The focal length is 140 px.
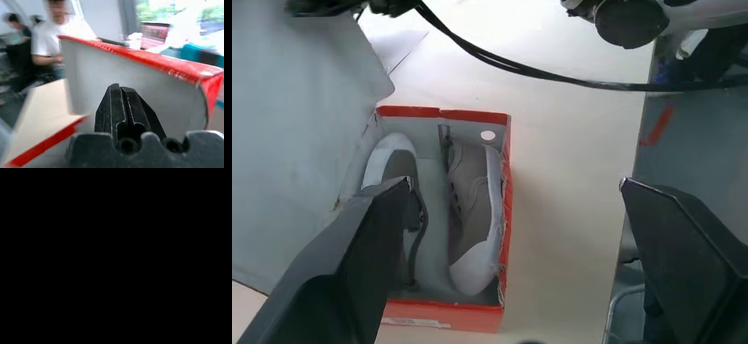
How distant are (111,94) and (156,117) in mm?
27

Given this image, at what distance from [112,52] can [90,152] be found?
9.2 centimetres

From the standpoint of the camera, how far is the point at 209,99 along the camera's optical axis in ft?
0.272

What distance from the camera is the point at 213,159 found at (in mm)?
41

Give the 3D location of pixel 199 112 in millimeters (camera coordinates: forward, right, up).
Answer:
(86, 56, -18)

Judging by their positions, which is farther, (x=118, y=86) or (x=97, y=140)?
(x=118, y=86)

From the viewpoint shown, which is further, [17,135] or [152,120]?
[17,135]

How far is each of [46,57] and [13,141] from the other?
822 millimetres

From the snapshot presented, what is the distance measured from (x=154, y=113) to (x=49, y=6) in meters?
1.093

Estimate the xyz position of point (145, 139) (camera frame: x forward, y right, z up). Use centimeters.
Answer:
(5.0, 1.3, -2.0)

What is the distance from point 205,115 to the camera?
8.5 cm

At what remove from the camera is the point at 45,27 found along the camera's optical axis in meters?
1.004

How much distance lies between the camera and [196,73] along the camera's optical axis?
7.6 cm

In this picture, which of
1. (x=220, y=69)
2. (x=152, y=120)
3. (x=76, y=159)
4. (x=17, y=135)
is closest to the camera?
(x=76, y=159)

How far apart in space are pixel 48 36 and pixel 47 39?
0.054 feet

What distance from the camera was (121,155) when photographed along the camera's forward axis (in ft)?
0.143

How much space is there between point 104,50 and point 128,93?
0.219 ft

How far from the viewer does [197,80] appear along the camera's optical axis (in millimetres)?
73

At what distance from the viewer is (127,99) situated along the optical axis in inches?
2.95

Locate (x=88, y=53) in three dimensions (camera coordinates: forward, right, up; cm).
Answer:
(17.4, -2.7, 3.9)

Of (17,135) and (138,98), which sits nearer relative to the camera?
(138,98)

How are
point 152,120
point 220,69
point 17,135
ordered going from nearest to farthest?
1. point 152,120
2. point 220,69
3. point 17,135

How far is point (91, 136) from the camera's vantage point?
0.049 meters
